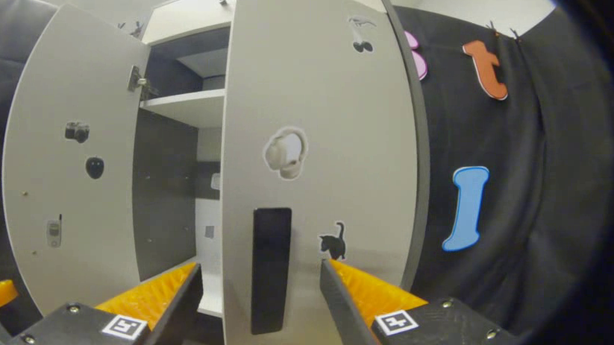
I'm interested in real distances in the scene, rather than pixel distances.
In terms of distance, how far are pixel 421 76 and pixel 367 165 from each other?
1.843 ft

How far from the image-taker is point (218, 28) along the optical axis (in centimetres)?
34.3

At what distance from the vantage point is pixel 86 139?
0.781 ft

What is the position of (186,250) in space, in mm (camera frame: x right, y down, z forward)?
(-332, 260, 577)

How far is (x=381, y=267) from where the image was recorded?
0.287m

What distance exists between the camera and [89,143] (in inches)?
9.66

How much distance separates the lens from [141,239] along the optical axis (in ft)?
1.263

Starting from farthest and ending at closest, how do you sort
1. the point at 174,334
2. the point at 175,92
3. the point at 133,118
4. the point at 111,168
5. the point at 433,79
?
the point at 433,79 > the point at 175,92 > the point at 133,118 > the point at 111,168 > the point at 174,334

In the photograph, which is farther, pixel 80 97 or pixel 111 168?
pixel 111 168

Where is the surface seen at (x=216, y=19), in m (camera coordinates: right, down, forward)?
(-0.152, -0.330, 0.336)

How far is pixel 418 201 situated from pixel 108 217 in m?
0.489

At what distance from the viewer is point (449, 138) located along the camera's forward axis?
62.1 centimetres

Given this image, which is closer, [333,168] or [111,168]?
[333,168]

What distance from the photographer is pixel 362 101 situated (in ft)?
0.876

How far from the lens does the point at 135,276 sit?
34.5 cm

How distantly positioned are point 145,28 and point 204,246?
701 mm

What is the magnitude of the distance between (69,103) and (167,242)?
0.432m

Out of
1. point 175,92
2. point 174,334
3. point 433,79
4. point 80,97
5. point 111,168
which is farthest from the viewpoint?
point 433,79

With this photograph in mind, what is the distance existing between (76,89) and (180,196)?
411mm

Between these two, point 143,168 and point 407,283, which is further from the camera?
point 143,168

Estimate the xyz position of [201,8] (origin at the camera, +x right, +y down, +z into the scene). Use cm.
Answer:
(-19.3, -38.6, 34.0)

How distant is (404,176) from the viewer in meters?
0.298

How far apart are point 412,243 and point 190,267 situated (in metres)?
0.294
